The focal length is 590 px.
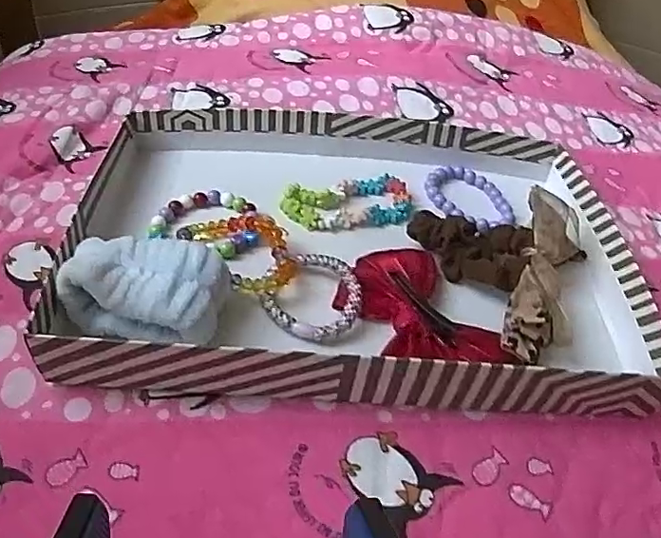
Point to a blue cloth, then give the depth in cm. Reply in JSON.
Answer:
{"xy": [141, 297], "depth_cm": 26.7}

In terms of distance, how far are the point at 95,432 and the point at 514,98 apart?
470 mm

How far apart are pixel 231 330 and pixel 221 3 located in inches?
18.99

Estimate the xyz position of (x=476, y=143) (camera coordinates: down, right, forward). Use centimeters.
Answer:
(-9.7, 11.2, 43.0)

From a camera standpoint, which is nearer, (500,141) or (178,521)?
(178,521)

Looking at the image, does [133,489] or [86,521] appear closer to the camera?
[86,521]

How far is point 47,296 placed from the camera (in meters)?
0.264

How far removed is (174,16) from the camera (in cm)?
66.7

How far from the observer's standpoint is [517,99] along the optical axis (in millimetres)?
531

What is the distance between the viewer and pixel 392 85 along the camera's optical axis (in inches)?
20.16

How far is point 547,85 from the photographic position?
0.555 meters

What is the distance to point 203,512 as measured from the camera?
0.732ft

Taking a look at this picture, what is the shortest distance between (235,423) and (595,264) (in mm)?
258

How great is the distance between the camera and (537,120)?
1.696 feet

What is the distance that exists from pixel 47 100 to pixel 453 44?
39.5 cm

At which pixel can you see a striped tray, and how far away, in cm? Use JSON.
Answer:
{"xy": [327, 382], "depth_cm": 25.8}

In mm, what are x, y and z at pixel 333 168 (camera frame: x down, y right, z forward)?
(-73, 4, 422)

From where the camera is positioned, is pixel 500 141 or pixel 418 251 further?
pixel 500 141

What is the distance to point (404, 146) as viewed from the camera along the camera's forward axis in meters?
0.432
